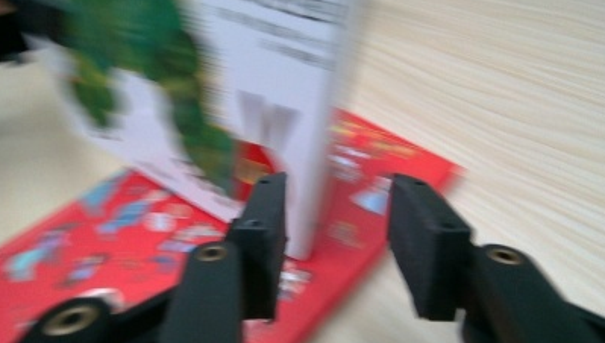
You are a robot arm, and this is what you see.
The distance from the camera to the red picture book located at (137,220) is 0.202m.
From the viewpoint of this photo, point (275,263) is 0.075m away.
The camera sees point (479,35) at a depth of 0.305m.
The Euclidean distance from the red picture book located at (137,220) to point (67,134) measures 0.159m.
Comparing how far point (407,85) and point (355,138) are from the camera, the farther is point (407,85).
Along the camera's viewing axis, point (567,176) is 0.189m out.
